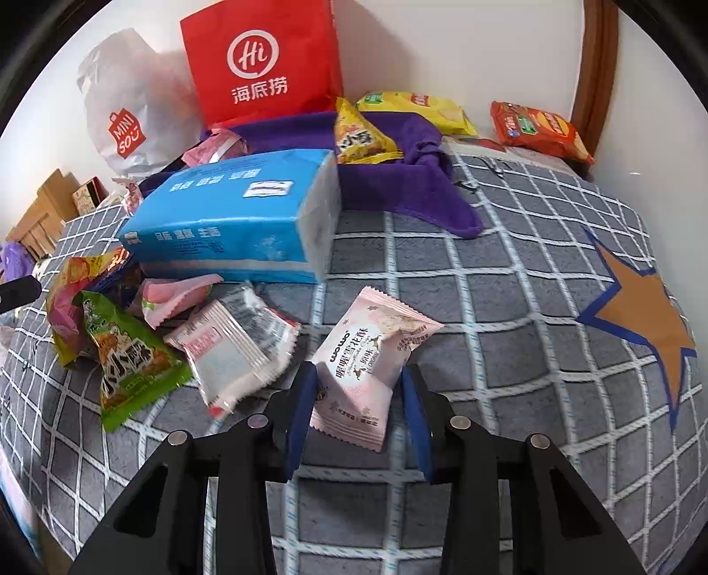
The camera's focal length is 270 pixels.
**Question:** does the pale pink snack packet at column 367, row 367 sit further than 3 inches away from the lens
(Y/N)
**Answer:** Y

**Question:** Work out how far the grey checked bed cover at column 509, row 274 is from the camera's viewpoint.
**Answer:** 6.2 inches

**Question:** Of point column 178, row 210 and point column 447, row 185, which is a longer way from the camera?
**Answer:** point column 447, row 185

